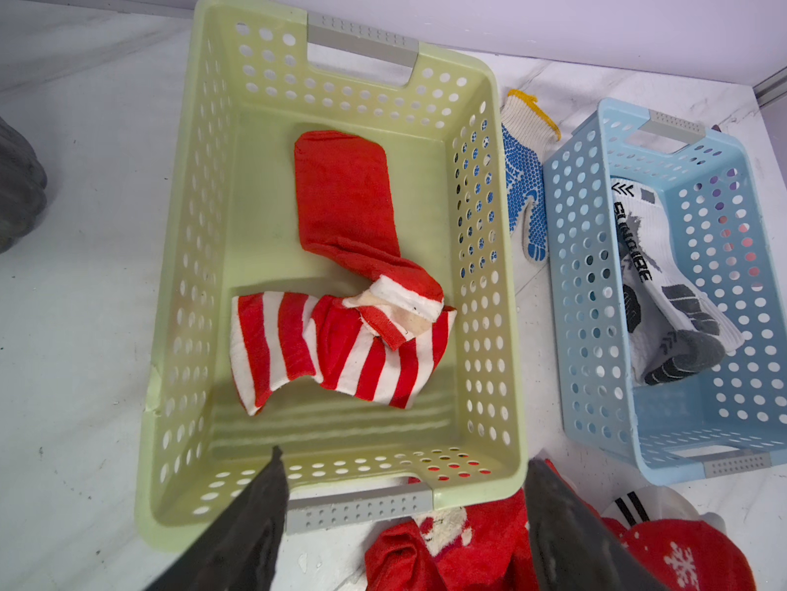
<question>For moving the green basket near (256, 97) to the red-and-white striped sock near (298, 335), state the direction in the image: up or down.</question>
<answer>Down</answer>
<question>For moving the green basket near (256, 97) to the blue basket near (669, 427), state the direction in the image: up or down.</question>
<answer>Down</answer>
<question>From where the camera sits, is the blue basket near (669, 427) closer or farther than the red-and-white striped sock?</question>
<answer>Farther</answer>
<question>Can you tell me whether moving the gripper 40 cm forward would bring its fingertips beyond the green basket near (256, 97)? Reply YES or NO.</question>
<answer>YES</answer>
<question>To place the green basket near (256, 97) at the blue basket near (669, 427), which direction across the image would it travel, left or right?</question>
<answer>Right</answer>
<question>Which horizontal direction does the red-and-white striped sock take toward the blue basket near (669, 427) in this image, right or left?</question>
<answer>Right</answer>
